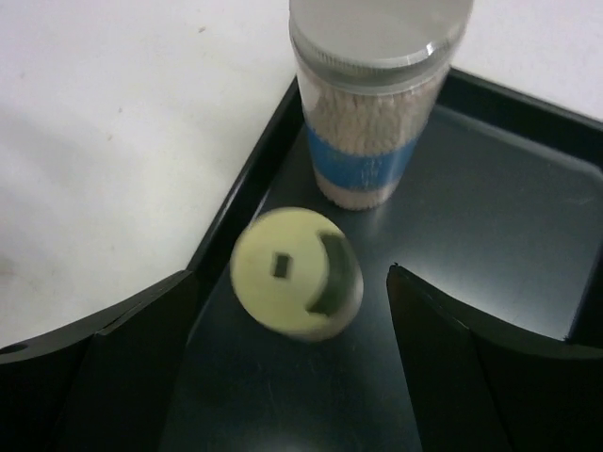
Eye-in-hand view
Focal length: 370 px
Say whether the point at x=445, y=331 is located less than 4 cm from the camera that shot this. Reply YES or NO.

NO

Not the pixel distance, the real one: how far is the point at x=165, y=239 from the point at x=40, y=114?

15.5 cm

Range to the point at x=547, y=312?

22.5 cm

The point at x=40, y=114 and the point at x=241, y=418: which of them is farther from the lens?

the point at x=40, y=114

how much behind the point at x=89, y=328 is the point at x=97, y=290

16.9 cm

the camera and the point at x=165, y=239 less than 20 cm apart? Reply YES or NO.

NO

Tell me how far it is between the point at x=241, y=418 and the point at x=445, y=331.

18.3 cm

